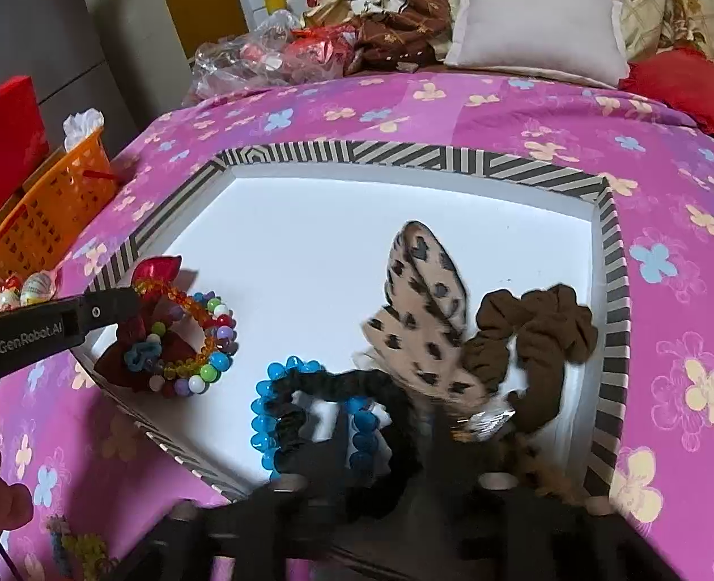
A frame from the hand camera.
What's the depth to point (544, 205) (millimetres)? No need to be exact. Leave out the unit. 205
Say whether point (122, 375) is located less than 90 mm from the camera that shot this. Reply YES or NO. NO
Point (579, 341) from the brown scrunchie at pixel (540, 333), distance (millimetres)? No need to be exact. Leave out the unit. 23
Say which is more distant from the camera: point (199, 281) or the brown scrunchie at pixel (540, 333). point (199, 281)
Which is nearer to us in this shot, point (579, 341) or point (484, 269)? point (579, 341)
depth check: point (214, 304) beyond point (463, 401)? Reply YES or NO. YES
